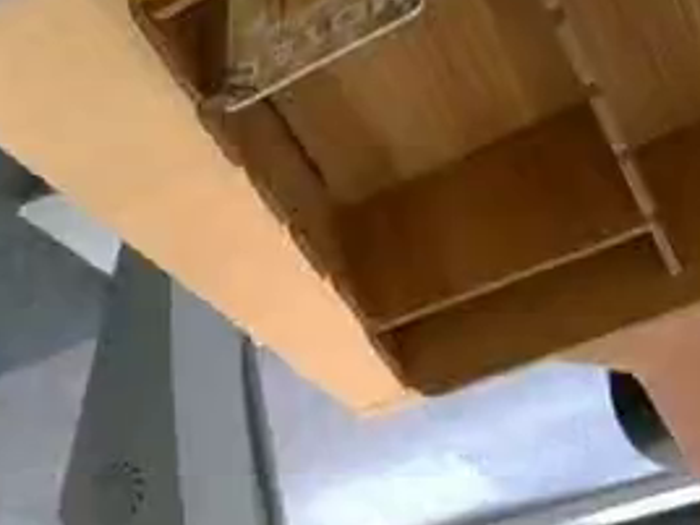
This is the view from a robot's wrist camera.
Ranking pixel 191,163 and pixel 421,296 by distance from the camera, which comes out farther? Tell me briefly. Pixel 191,163 sits farther back.
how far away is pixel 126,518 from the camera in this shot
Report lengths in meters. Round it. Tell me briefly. 1.4 m.
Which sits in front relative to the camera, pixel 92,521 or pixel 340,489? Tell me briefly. Pixel 92,521 is closer to the camera.
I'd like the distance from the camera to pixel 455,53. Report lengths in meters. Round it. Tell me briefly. Its depth is about 0.4 m.
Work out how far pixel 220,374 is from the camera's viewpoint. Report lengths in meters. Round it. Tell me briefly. Around 1.6 m.
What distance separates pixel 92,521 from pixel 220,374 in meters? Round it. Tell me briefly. ~0.3 m
